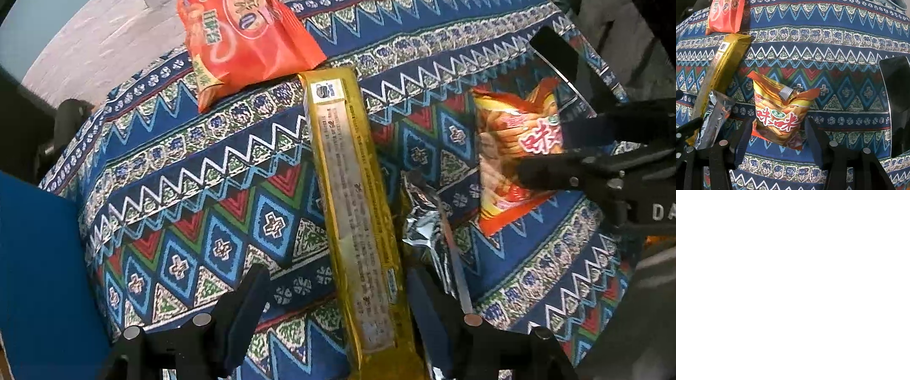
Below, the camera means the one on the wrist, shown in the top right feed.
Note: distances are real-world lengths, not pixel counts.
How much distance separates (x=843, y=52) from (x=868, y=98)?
7.8cm

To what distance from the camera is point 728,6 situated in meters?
0.146

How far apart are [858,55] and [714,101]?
0.717 feet

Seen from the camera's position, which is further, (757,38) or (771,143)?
(757,38)

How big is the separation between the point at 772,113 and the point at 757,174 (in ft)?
0.358

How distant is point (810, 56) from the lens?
167 millimetres

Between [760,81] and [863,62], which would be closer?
[760,81]

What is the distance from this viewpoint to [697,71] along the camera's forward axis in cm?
17.8

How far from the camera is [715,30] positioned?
16.9 cm

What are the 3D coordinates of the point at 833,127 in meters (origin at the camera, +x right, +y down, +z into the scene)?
(0.056, 0.044, 0.152)

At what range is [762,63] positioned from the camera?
17.5 centimetres

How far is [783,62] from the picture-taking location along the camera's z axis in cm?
17.2

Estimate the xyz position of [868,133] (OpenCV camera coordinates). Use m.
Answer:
(0.111, 0.057, 0.142)

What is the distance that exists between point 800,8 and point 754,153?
0.794 feet

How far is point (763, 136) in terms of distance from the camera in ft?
0.372

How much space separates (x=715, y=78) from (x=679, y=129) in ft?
0.302

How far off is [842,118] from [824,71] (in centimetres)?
7.0

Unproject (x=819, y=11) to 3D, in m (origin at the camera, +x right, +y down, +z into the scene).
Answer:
(0.049, -0.136, 0.160)

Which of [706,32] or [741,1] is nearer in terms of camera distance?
[741,1]

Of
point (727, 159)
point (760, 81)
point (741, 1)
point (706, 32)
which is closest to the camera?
point (727, 159)

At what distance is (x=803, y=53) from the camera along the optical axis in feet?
0.553

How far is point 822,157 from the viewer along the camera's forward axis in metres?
0.071

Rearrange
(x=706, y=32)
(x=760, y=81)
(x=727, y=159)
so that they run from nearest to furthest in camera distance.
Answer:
(x=727, y=159) → (x=760, y=81) → (x=706, y=32)
